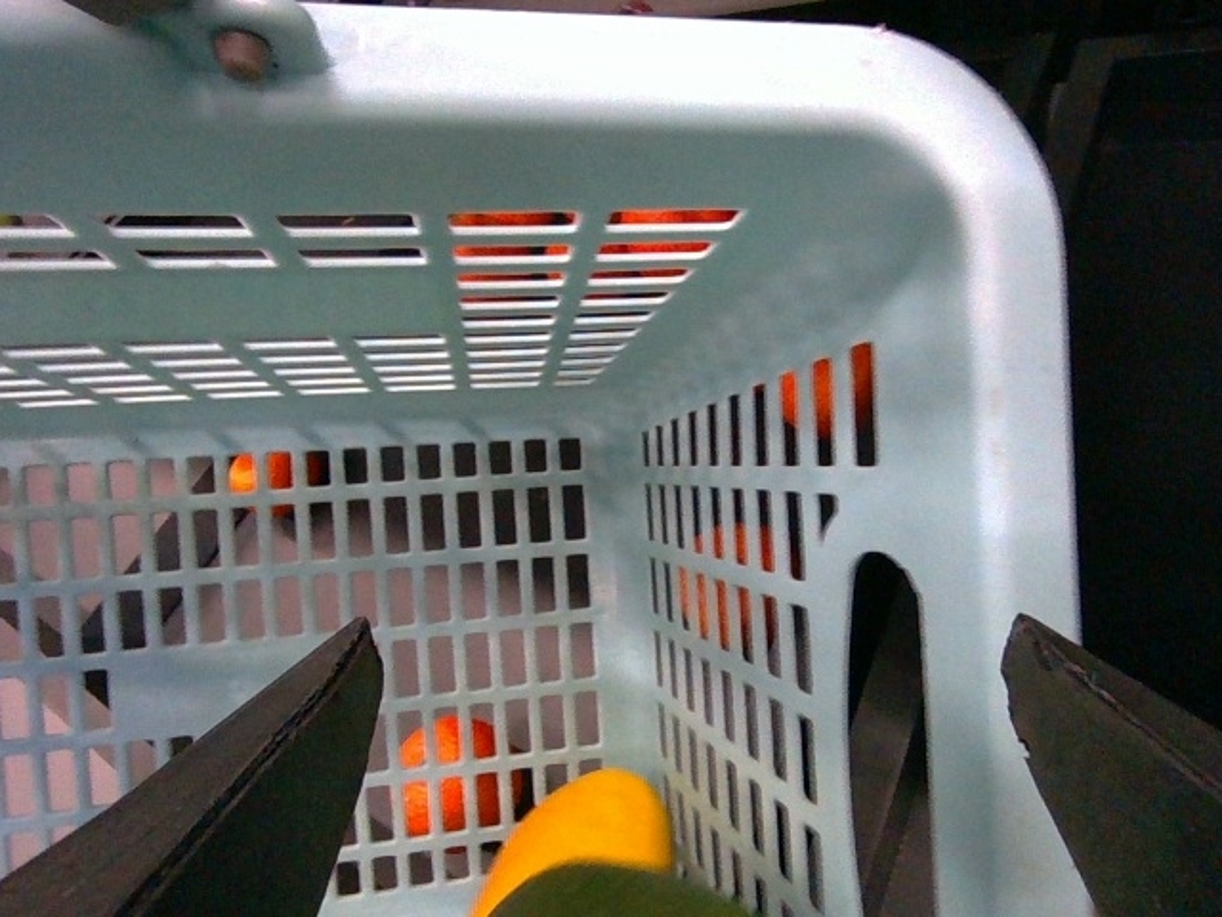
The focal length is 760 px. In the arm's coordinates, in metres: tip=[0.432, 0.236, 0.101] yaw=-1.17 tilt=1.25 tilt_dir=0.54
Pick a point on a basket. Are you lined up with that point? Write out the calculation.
Basket: at (955, 230)
Spot straight below the gripper: (847, 864)
Error right in the image ≈ 0.054 m
Error up in the image ≈ 0.067 m
Image right, in the arm's axes = (cos(yaw), sin(yaw)) = (cos(-1.17), sin(-1.17)) = (0.390, -0.921)
Image up, in the arm's axes = (-sin(yaw), cos(yaw)) = (0.921, 0.390)
Move = error right × image right + error up × image up = 0.054 × (0.390, -0.921) + 0.067 × (0.921, 0.390) = (0.083, -0.024) m
Target = tip + move = (0.432, 0.236) + (0.083, -0.024) = (0.515, 0.212) m
Distance to move = √(0.083² + (-0.024)²) = 0.086 m
Lined up (within 0.02 m)? 0.086 ≥ 0.02, so no
